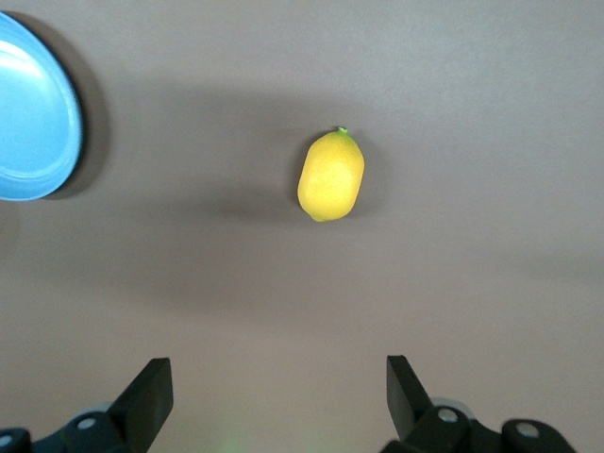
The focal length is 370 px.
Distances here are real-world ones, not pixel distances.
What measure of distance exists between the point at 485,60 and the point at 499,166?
10.1 centimetres

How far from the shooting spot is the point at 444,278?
16.24 inches

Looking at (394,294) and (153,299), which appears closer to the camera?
(394,294)

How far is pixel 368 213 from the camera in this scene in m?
0.396

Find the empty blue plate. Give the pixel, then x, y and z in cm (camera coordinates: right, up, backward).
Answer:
(33,123), at (-29.8, 11.5, -39.8)

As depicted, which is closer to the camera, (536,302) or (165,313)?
(536,302)

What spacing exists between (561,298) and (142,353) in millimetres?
536

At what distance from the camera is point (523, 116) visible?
0.341 m

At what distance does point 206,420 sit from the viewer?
1.798 ft

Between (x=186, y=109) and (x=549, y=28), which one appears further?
(x=186, y=109)

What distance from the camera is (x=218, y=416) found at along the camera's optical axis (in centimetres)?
54.2

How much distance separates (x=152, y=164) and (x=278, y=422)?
0.398 metres

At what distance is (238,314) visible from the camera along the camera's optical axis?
0.467 m

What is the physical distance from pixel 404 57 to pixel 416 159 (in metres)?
0.097

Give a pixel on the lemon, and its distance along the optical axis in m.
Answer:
(331, 176), 0.329 m

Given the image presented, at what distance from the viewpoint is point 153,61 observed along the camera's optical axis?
1.197ft

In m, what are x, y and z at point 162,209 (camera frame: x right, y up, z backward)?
(-0.165, 0.022, -0.425)

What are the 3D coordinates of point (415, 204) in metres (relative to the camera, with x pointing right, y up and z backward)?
(0.118, 0.025, -0.385)

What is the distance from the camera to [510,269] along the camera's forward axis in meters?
0.399
